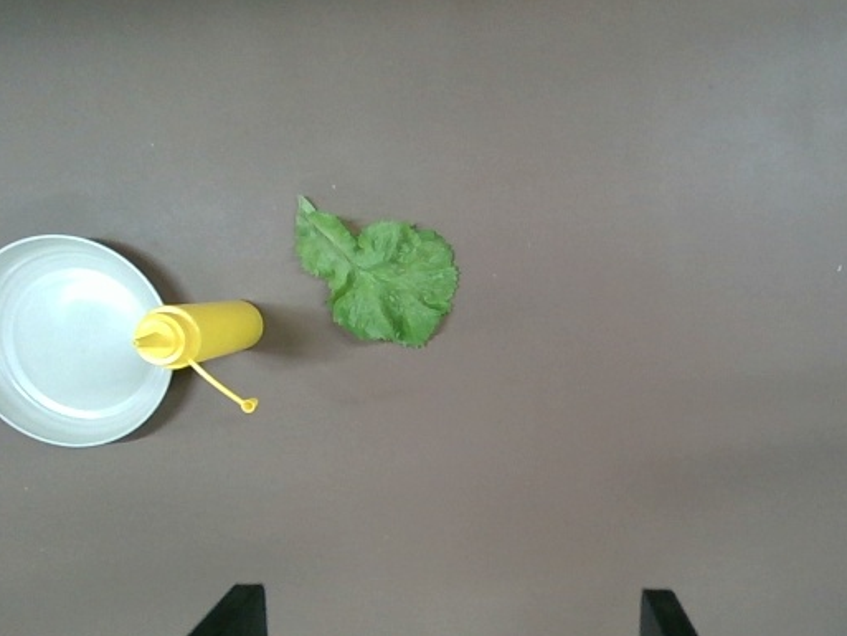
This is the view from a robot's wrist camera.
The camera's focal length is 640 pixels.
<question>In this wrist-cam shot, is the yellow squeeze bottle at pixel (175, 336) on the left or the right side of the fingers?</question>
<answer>Left.</answer>
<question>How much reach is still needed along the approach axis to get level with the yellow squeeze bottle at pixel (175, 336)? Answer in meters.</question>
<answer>Approximately 0.306 meters.</answer>
